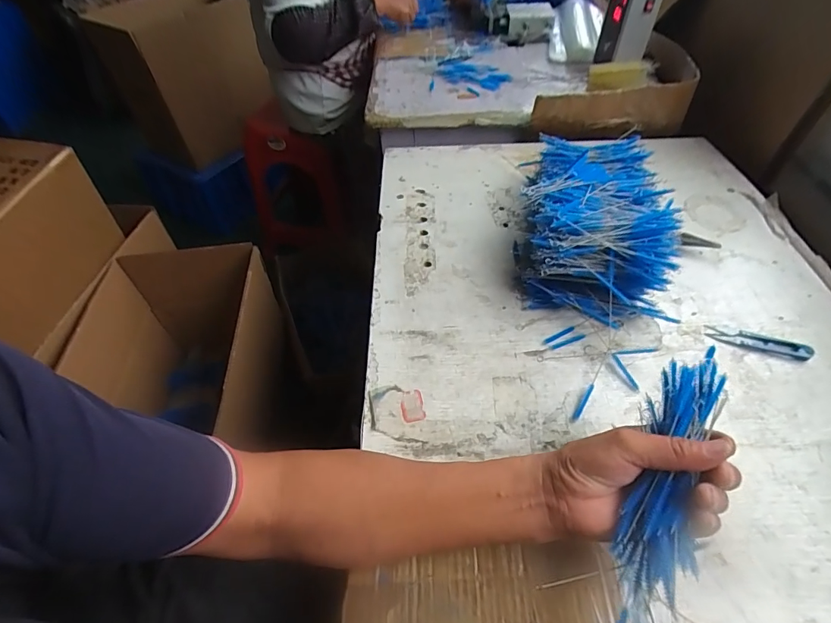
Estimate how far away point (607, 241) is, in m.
0.53
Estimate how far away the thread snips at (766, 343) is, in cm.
49.0
